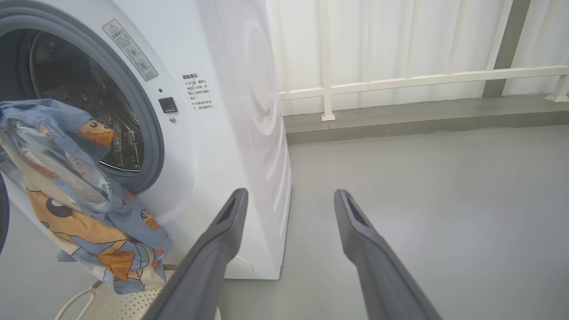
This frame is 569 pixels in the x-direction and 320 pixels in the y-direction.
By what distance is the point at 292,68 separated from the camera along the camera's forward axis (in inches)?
45.32

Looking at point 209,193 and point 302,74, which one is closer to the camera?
point 209,193

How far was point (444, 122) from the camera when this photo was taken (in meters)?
1.015

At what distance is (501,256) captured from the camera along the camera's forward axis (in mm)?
507

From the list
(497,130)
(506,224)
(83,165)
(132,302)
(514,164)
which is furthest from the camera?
(497,130)

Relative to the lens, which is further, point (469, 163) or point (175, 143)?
point (469, 163)

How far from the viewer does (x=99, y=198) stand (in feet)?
1.071

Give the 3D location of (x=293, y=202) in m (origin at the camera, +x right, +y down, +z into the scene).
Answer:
(0.033, 0.091, 0.793)

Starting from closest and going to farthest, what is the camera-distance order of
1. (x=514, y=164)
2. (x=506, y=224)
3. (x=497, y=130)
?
(x=506, y=224), (x=514, y=164), (x=497, y=130)

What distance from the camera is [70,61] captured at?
1.662ft

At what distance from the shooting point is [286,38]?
3.539 ft

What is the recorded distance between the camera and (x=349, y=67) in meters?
1.106

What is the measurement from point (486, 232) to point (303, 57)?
1041 millimetres

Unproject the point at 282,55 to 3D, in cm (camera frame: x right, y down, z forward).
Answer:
(-0.5, -62.9, 112.3)

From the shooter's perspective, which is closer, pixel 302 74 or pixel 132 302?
pixel 132 302

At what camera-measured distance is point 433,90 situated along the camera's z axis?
1.197m

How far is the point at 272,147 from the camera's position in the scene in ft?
1.765

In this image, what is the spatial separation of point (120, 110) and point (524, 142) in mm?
1516

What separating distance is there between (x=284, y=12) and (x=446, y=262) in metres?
1.176

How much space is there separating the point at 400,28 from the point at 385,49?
0.100 metres

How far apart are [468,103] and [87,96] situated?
1.626 m

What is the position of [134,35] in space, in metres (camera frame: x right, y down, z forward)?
(-0.188, -0.178, 0.268)

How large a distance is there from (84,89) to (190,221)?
0.509m
